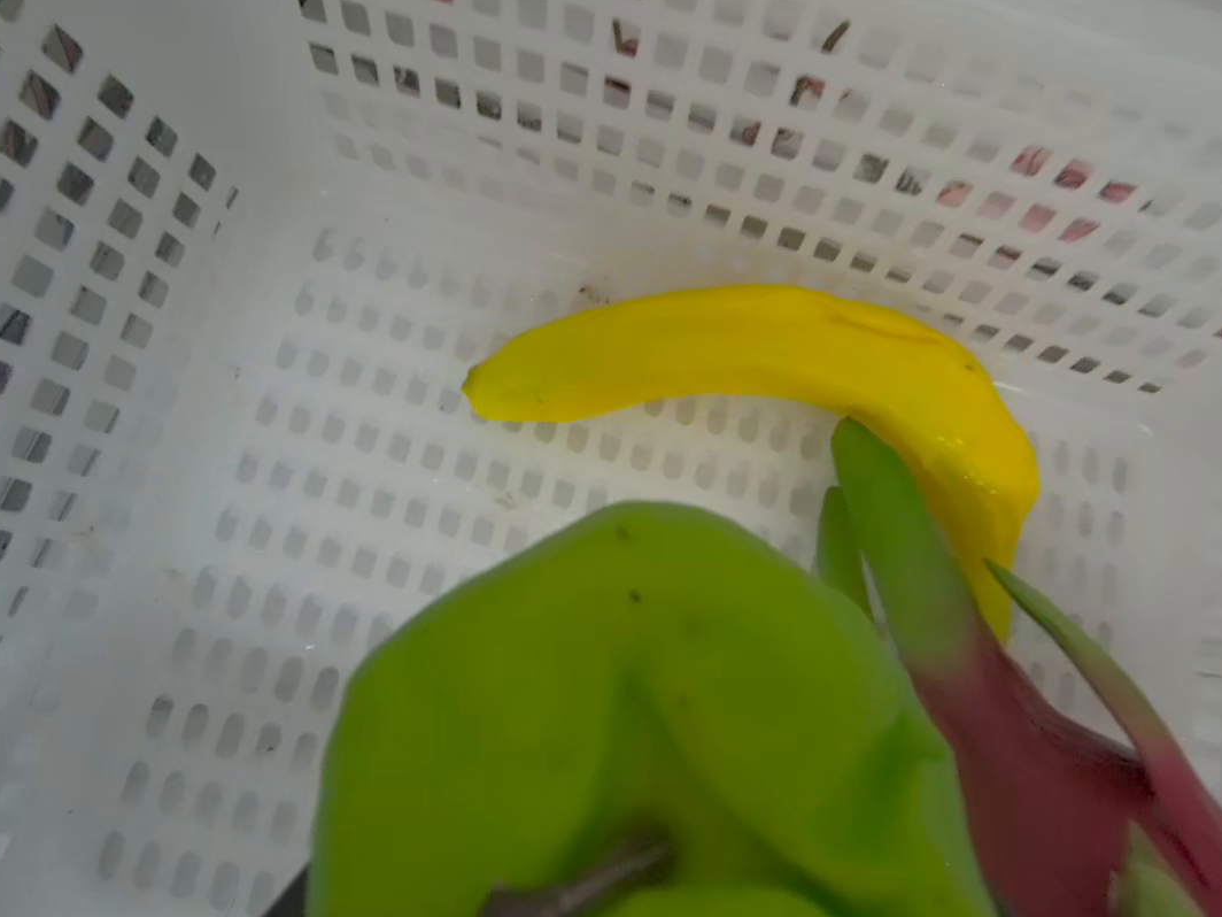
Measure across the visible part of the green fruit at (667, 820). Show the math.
Actual span ≈ 5.6 cm
Opposite edges: (318, 820), (965, 820)
Span in pixels = 965 − 318 = 647 px
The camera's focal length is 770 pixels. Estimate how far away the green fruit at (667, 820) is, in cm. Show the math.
Distance from the camera = focal length × actual span ÷ span in pixels = 770 × 5.6 ÷ 647 = 6.7 cm
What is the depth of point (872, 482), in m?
0.195
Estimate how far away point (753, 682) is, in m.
0.069
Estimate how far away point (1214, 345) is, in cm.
19.8
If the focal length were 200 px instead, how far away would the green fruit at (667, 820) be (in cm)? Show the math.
Distance from the camera = focal length × actual span ÷ span in pixels = 200 × 5.6 ÷ 647 = 1.7 cm
